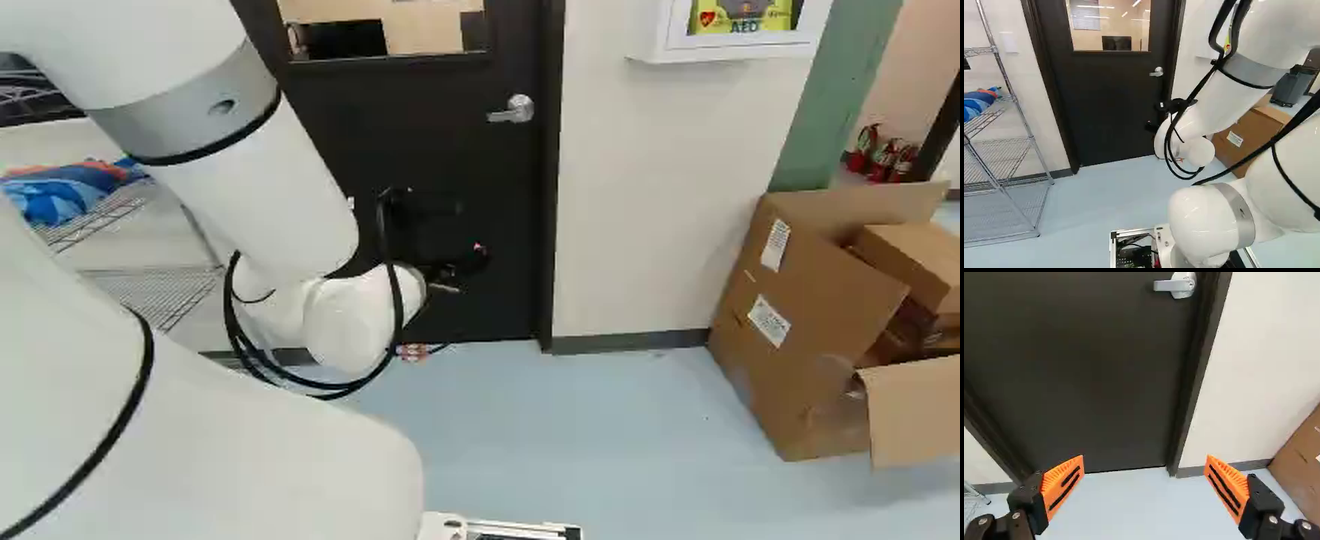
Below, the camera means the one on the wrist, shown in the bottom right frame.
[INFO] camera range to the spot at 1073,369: 27 inches.
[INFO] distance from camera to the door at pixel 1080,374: 28 inches.
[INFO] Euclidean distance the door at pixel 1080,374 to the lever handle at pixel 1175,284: 18 inches.
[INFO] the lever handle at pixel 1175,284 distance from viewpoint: 21 inches.
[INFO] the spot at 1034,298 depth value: 22 inches.
